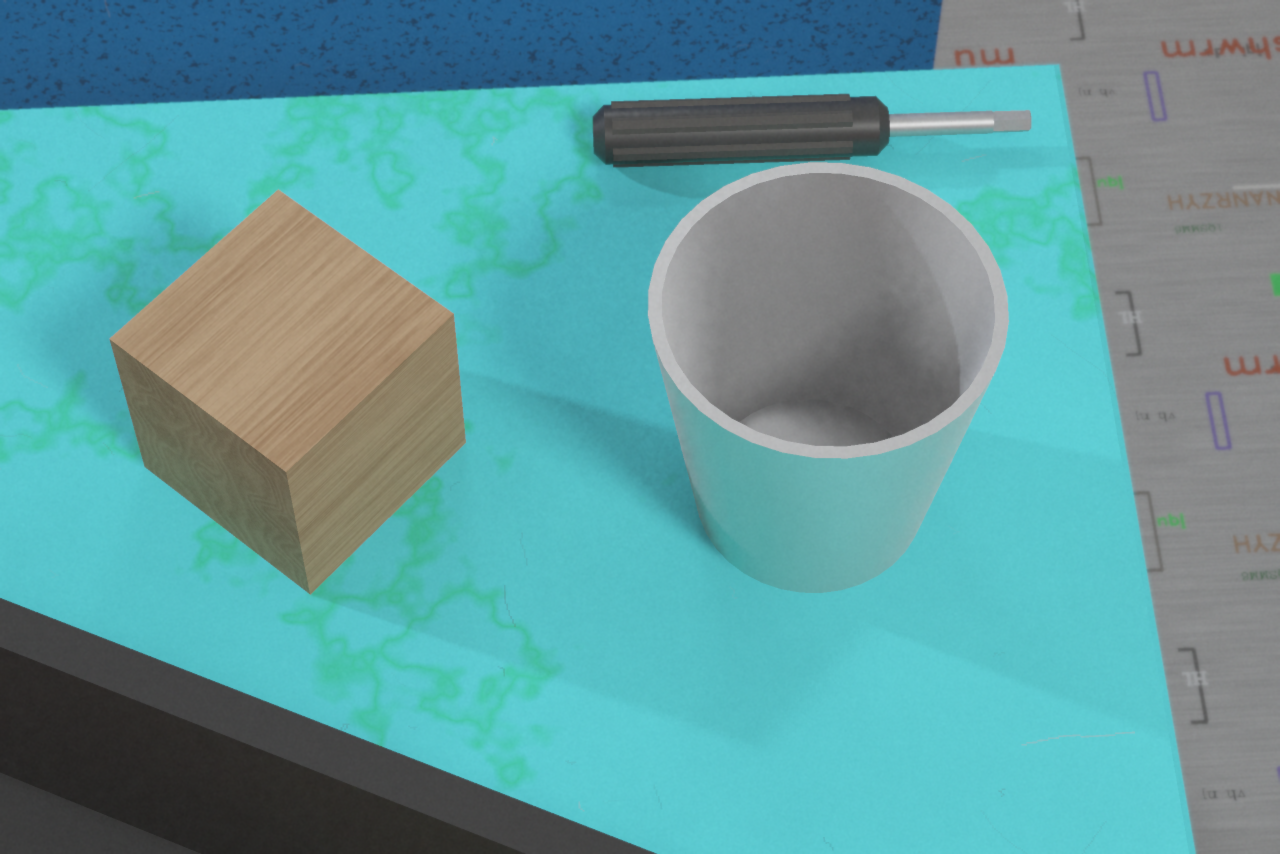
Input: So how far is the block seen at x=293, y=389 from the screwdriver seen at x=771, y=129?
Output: Around 16.1 centimetres, point to point.
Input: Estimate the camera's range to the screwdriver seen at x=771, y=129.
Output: Somewhere near 74.6 centimetres.
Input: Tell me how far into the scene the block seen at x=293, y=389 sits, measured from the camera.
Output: It's about 65.3 centimetres away.
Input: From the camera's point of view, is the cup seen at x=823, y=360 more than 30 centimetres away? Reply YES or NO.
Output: YES
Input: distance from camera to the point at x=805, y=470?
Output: 62.2 centimetres.
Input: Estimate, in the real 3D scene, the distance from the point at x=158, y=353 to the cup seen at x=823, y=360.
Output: Close to 16.1 centimetres.
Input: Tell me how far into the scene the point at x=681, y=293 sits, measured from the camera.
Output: It's roughly 65.5 centimetres from the lens.
